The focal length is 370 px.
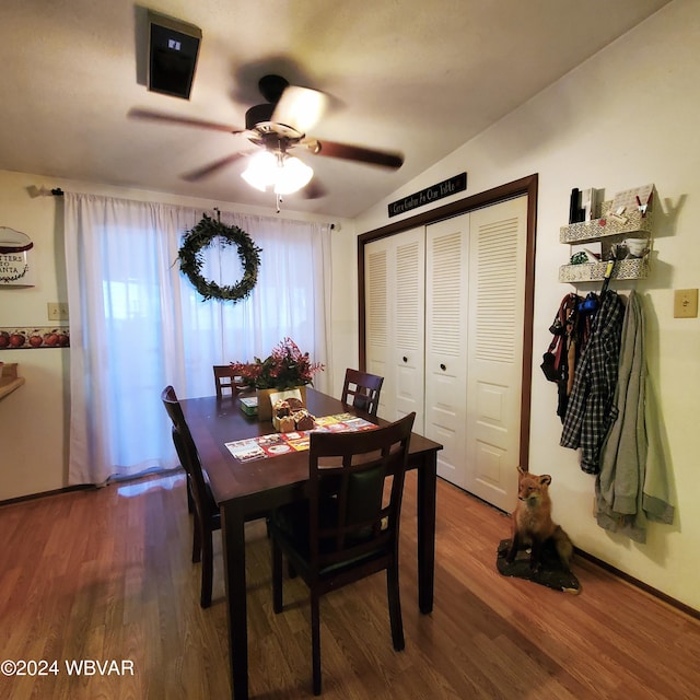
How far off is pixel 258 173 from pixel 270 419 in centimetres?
123

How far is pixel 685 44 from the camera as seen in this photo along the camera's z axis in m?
1.50

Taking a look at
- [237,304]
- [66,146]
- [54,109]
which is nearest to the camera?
[54,109]

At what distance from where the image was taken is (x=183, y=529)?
7.57 ft

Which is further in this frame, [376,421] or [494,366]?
[494,366]

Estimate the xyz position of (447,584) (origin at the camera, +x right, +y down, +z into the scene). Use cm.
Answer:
(49, 117, 182)

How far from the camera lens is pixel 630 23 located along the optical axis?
1.60 meters

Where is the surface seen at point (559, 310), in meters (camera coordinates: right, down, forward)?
(1.13, -0.21, 1.97)

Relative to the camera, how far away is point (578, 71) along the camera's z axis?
184 cm

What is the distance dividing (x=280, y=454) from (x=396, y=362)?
6.83 ft

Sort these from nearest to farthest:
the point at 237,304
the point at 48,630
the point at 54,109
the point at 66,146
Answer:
the point at 48,630 < the point at 54,109 < the point at 66,146 < the point at 237,304

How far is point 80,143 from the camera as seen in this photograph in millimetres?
2240

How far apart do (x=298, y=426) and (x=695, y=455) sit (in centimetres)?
175

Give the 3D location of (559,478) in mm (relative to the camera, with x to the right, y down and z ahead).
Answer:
(1189, 730, 2078)

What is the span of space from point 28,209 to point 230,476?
2.70 metres

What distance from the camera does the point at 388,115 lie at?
2.11 m

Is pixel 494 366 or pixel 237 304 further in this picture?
pixel 237 304

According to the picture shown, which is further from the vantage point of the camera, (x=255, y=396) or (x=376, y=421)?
(x=255, y=396)

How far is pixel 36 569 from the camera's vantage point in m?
1.95

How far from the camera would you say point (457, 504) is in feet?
8.44

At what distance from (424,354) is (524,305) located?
39.4 inches

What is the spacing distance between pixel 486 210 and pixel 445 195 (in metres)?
0.37

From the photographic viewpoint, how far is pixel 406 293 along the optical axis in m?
3.22
